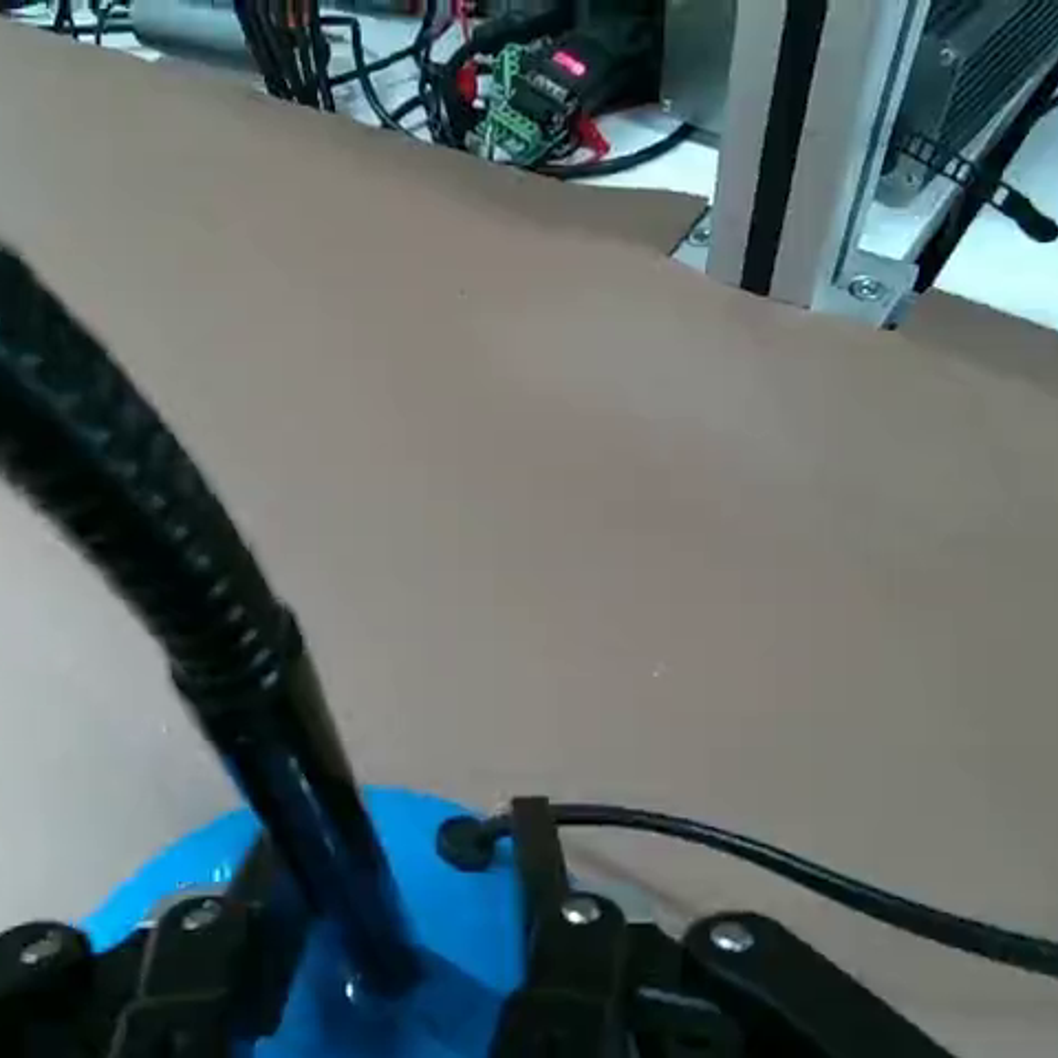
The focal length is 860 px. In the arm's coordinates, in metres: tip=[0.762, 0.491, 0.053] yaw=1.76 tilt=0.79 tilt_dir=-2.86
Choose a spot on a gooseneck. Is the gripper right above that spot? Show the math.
Gooseneck: pixel (89, 508)
Going straight down, the gripper lands at: (420, 840)
Error right in the picture: about -0.002 m
Error up in the picture: about -0.019 m, ignoring height (the point only appears above the landing spot because of the viewpoint)
Picture right, in the arm's axes = (cos(yaw), sin(yaw)) = (cos(1.76), sin(1.76)) = (-0.188, 0.982)
Picture up, in the arm's axes = (-sin(yaw), cos(yaw)) = (-0.982, -0.188)
Move = error right * picture right + error up * picture up = -0.002 * (-0.188, 0.982) + (-0.019) * (-0.982, -0.188) = (0.019, 0.002) m
Goal = tip + move = (0.762, 0.491) + (0.019, 0.002) = (0.781, 0.493) m
Length of the move = sqrt(0.019^2 + 0.002^2) = 0.019 m
Lined up (within 0.02 m)? 0.019 < 0.02, so yes
